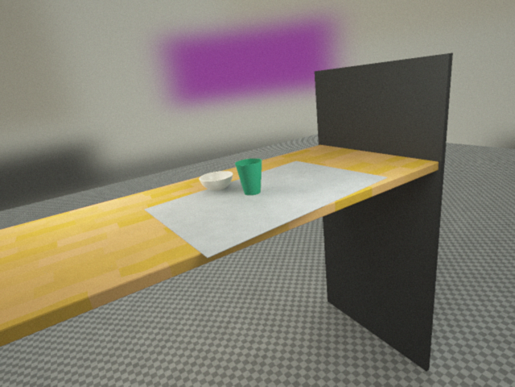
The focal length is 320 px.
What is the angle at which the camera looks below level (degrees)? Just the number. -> 19
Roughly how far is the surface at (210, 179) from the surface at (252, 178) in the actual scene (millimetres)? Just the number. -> 220
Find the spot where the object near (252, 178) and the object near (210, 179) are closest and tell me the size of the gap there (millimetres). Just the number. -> 56
